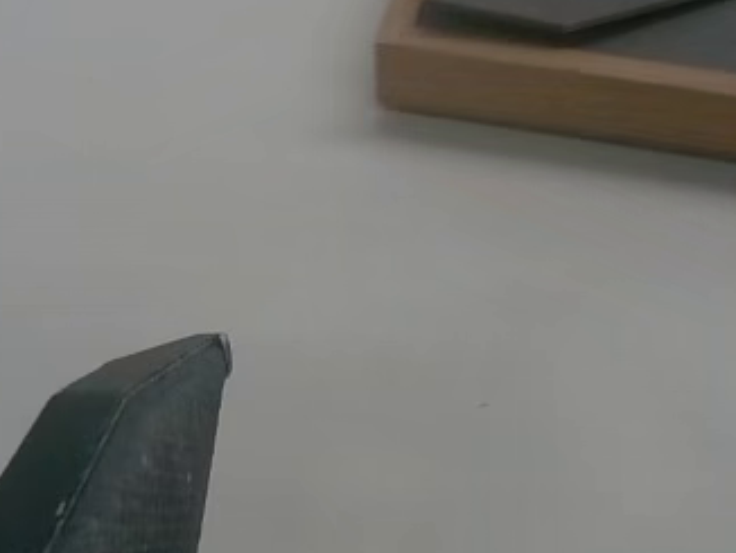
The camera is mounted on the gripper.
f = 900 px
In the comparison between the surface at [21, 450] and the surface at [459, 1], the closer to the camera is the surface at [21, 450].
From the look of it, the surface at [100, 427] is 7.1 centimetres from the camera.
The depth of the surface at [174, 490] is 8.4 centimetres.
In the depth comparison of the surface at [660, 34] and the surface at [93, 391], the closer one is the surface at [93, 391].
A straight line from the surface at [93, 391] to the surface at [459, 1] would be 19.5 centimetres long.
The surface at [174, 490] lies at a distance from the surface at [21, 450] of about 1.8 centimetres.
The estimated distance from the surface at [660, 34] to the surface at [421, 57] is 6.7 centimetres.
From the lens, the surface at [421, 57] is about 24.0 centimetres away.
